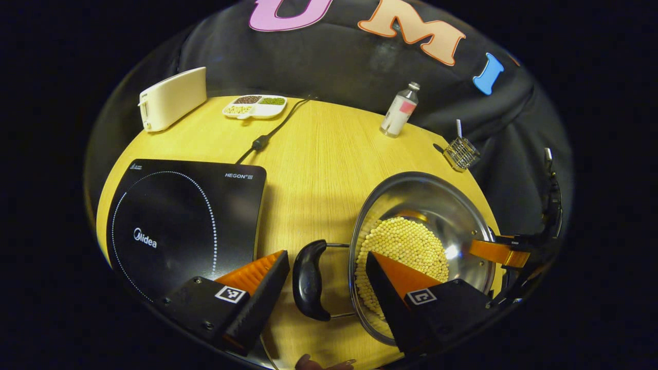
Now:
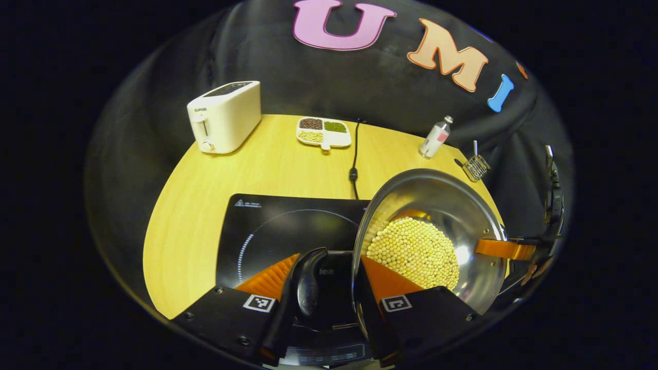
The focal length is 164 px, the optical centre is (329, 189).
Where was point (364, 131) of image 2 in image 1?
[310, 106]
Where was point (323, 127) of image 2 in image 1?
[257, 102]
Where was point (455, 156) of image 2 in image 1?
[434, 141]
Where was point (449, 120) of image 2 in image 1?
[415, 87]
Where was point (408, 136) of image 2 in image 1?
[369, 113]
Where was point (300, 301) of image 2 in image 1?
on the gripper
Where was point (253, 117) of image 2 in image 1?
[194, 99]
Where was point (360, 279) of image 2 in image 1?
on the gripper
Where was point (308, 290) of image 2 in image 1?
on the gripper
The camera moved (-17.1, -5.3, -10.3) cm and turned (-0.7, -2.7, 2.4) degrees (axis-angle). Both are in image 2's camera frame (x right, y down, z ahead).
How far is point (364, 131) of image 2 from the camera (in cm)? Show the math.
Same point in image 1: (310, 106)
Lens distortion: too large to triangulate
Estimated depth ≈ 53.3 cm
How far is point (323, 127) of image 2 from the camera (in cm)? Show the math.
Same point in image 1: (257, 102)
Lens distortion: too large to triangulate
Estimated depth ≈ 46.8 cm
